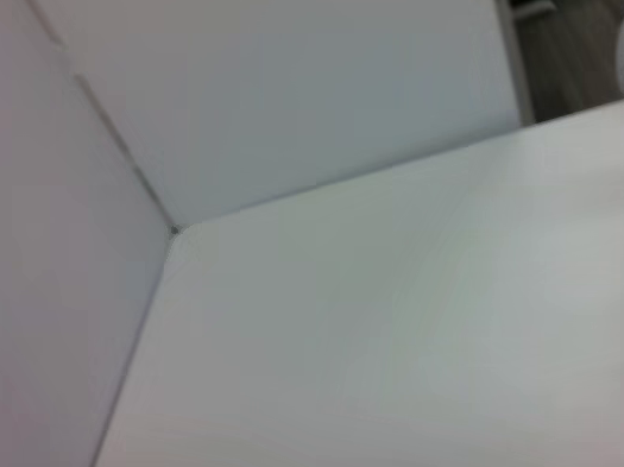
1. How far back from the lens is the spot at pixel (590, 300)? (in metres) Format: JSON
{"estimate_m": 0.519}
2. What's the distance to the spot at pixel (190, 60) from the camera position? (in metres) Format: JSON
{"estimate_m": 0.682}
3. Camera-to-spot at pixel (603, 96) range? (in metres) Format: JSON
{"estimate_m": 1.460}
4. Check the photo: how much farther is the spot at pixel (115, 290) than the spot at pixel (391, 339)? (in metres) Format: JSON
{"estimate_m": 0.098}
